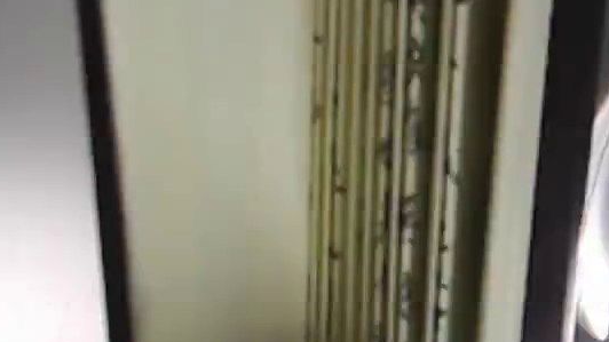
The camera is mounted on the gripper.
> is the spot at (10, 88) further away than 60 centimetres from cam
nope
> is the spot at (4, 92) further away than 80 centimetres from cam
nope
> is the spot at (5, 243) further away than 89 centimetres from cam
nope
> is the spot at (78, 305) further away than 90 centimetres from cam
nope
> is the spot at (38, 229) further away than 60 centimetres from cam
nope
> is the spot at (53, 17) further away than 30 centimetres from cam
yep
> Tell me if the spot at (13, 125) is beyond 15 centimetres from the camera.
yep
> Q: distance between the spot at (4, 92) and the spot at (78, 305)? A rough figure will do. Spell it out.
fifteen centimetres
